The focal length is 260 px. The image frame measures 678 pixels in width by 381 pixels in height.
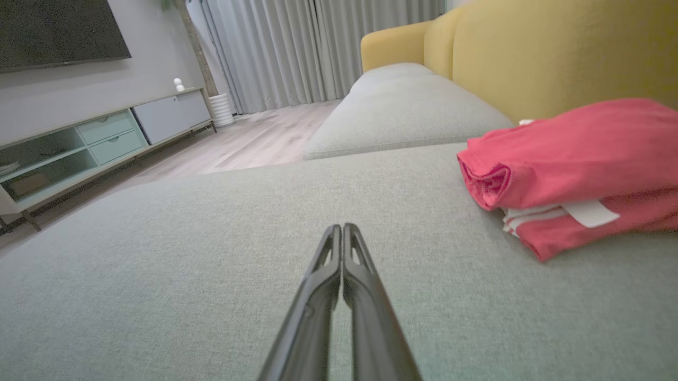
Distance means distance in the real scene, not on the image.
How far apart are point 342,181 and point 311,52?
3643 mm

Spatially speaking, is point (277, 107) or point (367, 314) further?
point (277, 107)

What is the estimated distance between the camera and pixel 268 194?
36.2cm

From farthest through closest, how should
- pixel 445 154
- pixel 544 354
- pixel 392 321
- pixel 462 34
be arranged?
pixel 462 34 → pixel 445 154 → pixel 544 354 → pixel 392 321

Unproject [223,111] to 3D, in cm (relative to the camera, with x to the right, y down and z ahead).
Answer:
(-141.2, -122.1, 315.8)

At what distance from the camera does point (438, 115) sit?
0.66 metres

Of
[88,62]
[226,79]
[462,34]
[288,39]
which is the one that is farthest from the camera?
[226,79]

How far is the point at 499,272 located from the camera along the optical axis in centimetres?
19.6

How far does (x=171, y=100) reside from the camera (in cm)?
236.9

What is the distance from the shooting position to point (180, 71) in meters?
2.89

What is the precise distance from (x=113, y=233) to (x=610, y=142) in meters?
0.57

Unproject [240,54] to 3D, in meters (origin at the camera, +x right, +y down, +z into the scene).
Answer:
(-1.342, -2.148, 3.513)

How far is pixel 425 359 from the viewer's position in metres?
0.16

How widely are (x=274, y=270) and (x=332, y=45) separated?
3727 mm

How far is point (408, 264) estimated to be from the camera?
21.5 centimetres

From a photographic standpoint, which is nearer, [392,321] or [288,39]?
[392,321]

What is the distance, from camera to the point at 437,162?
368mm

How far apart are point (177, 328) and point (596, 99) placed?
2.408 feet

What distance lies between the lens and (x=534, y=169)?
0.21m

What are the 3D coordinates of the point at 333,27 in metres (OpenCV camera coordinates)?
(-0.070, -2.269, 3.176)

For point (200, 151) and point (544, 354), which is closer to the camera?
point (544, 354)

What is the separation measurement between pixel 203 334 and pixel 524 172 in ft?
0.92

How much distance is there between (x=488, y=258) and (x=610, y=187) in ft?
0.34
